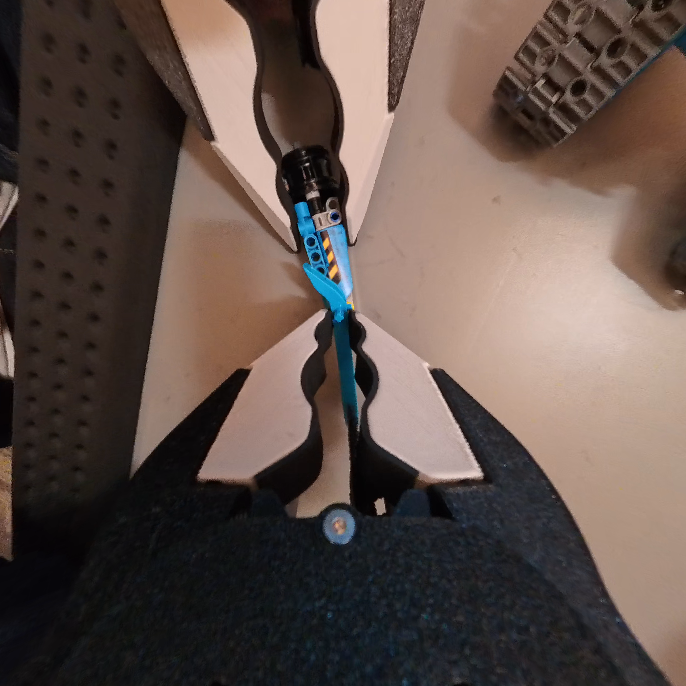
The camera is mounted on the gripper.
**Question:** Depth of the surface at x=203, y=242 from the viewer? (Unit: cm)
**Answer:** ~19.2 centimeters

**Question:** Out of the surface at x=243, y=127 and the surface at x=152, y=360, which is closer in?
**Answer:** the surface at x=243, y=127

**Question:** Report the point-to-point distance between the surface at x=203, y=242 and the surface at x=482, y=222. (Unit: cm)
**Answer:** ~17.4 centimeters

